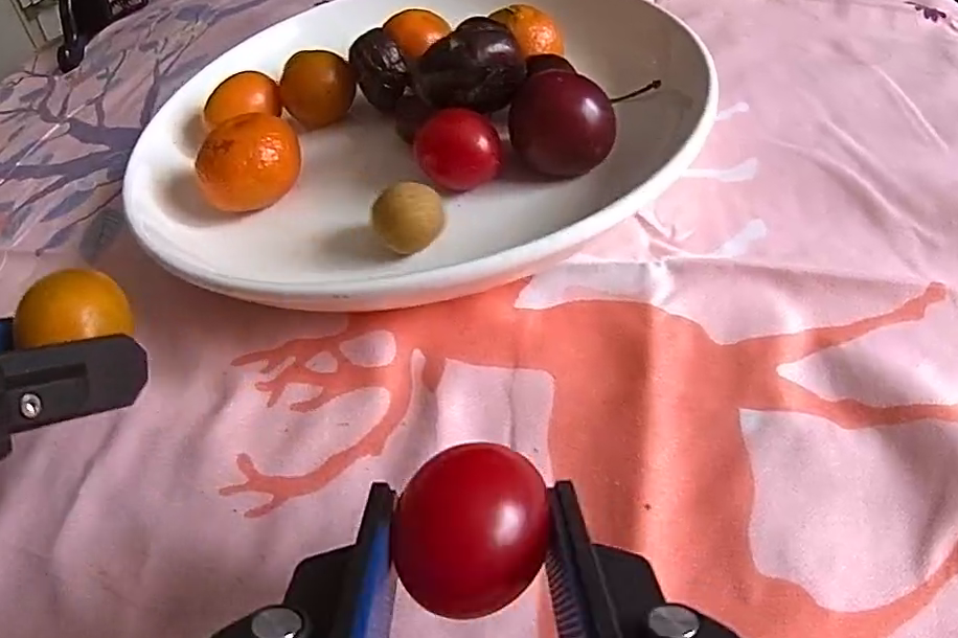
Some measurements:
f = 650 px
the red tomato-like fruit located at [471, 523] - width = 2.7 cm
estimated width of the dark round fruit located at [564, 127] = 3.9 cm
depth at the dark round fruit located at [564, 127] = 21.6 cm
